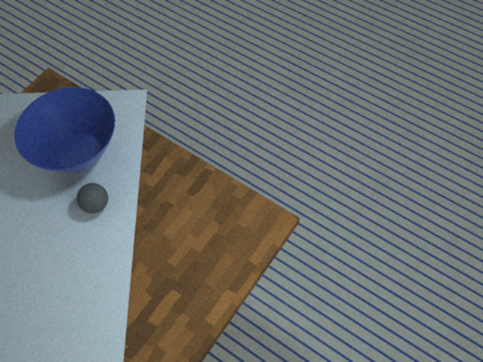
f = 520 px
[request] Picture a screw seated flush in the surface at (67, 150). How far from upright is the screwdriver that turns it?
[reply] 0°
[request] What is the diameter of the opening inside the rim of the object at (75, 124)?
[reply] 18.3 centimeters
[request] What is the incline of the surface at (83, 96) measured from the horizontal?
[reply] 65°
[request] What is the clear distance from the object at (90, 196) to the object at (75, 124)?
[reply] 2.9 centimeters
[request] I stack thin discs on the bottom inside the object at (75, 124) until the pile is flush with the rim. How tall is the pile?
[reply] 9.0 centimeters
